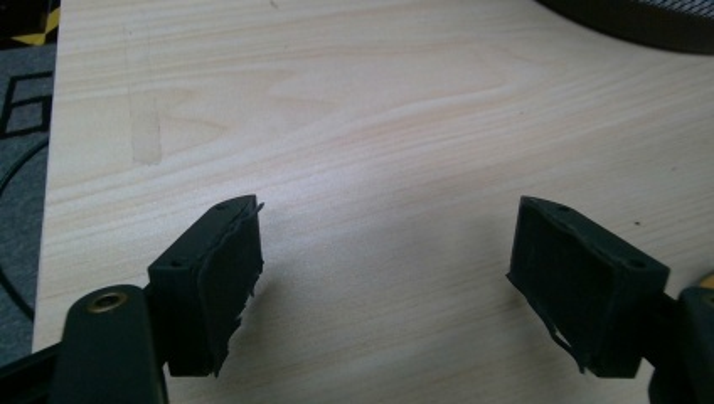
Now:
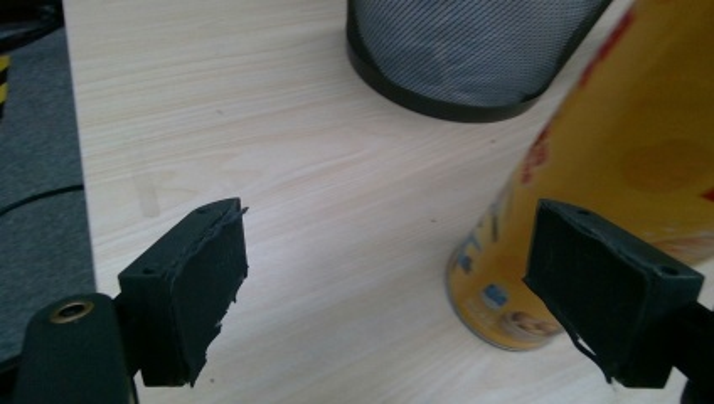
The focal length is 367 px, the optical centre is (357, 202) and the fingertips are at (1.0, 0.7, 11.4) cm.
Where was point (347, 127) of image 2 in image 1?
[477, 44]
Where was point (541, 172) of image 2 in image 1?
out of view
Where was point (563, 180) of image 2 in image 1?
out of view
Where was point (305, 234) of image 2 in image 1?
[403, 222]
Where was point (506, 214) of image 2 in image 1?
out of view
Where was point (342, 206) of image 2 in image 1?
[470, 177]
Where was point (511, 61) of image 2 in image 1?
out of view
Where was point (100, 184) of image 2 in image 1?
[77, 100]
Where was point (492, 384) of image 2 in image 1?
out of view
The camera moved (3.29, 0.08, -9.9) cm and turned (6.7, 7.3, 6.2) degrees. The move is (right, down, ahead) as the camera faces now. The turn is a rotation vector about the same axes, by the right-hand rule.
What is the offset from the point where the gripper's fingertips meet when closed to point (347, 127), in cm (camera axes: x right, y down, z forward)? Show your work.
In image 1: (477, 44)
Lens distortion: small
Without the rotation = (477, 44) rotated by (-6.7, -7.3, -6.2) degrees = (409, 88)
Parallax in x = 409 − 347 = 62 px
Pixels from centre = 409 − 357 = 52 px
Depth = (focal length × move right − pixels from centre × move ahead) ÷ parallax = (367 × 3.29 − 52 × (-9.9)) ÷ 62 = (1207.43 − (-514.8)) ÷ 62 = 1722.23 ÷ 62 = 27.8 cm
Right of the camera = (x − centre x) × depth ÷ focal length = (347 − 357) × 27.8 ÷ 367 = -0.8 cm
Down from the camera = (y − centre y) × depth ÷ focal length = (127 − 202) × 27.8 ÷ 367 = -5.7 cm
Offset = (right, down, depth) − fingertips = (-0.8, -5.7, 27.8) − (1.0, 0.7, 11.4) = (-1.8, -6.4, 16.4) cm
Between the fingers? no
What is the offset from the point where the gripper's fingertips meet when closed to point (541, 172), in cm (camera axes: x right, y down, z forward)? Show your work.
In image 1: out of view, so can't triangulate
Depth ≈ 12.6 cm
Right of the camera = (x − centre x) × depth ÷ focal length = (541 − 357) × 12.6 ÷ 367 = 6.3 cm
Down from the camera = (y − centre y) × depth ÷ focal length = (172 − 202) × 12.6 ÷ 367 = -1.0 cm
Offset = (right, down, depth) − fingertips = (6.3, -1.0, 12.6) − (1.0, 0.7, 11.4) = (5.3, -1.7, 1.2) cm
Between the fingers? no
